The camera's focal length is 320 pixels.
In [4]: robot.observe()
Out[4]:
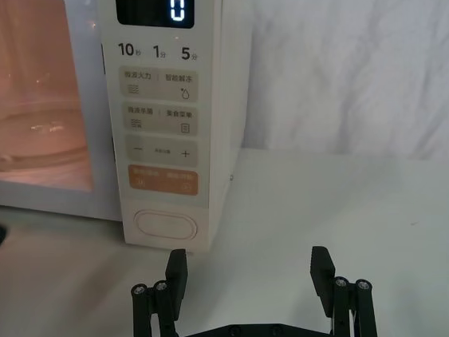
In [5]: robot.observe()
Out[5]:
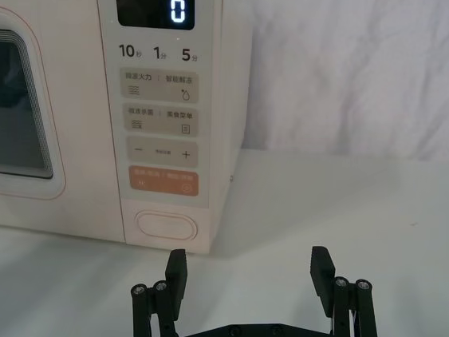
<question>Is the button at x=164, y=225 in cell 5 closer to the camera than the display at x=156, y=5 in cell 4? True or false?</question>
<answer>false</answer>
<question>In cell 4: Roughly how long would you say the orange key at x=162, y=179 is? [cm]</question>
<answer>approximately 5.8 centimetres</answer>
